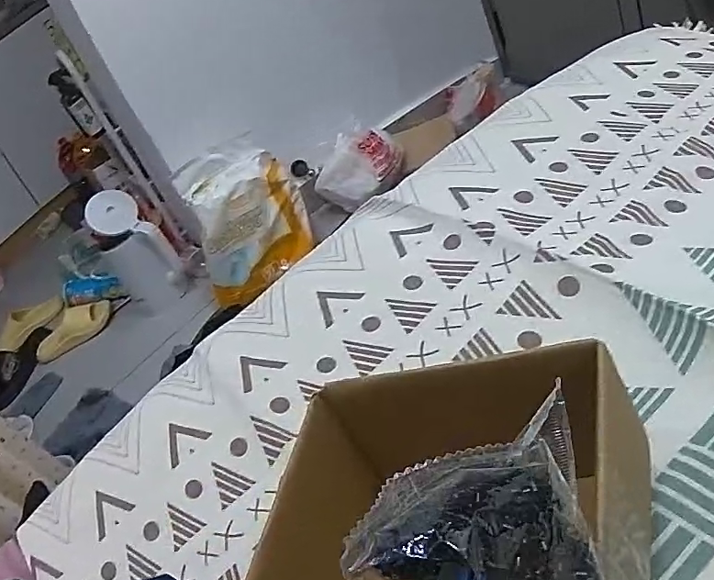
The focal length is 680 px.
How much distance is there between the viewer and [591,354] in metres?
0.287

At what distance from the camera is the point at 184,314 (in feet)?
4.980

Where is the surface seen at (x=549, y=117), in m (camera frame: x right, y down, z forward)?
(0.179, -0.173, 0.636)

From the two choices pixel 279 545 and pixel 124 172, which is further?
pixel 124 172

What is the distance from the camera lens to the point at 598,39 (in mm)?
1450

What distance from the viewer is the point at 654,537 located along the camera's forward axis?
296 millimetres

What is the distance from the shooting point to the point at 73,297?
1.689 m

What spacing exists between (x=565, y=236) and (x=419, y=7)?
127.4 cm

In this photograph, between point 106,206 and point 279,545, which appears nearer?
point 279,545

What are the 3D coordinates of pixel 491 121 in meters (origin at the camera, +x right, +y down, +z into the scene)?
(0.131, -0.174, 0.678)

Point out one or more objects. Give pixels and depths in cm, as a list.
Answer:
- open cardboard box (311, 490): 32.6 cm

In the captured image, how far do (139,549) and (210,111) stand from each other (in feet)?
3.725

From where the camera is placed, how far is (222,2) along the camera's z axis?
4.445ft

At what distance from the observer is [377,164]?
1494 millimetres

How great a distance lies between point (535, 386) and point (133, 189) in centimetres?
146.5

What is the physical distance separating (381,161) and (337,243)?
90.8 cm

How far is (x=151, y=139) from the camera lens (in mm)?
1389

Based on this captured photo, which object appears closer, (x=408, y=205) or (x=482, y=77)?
(x=408, y=205)
